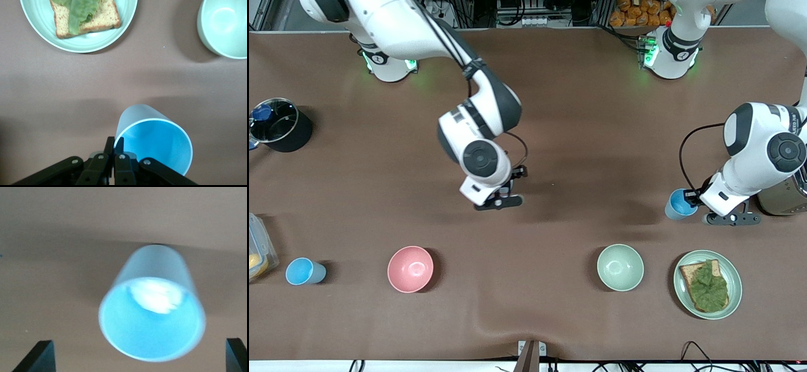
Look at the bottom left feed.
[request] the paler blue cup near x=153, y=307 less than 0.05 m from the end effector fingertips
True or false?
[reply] False
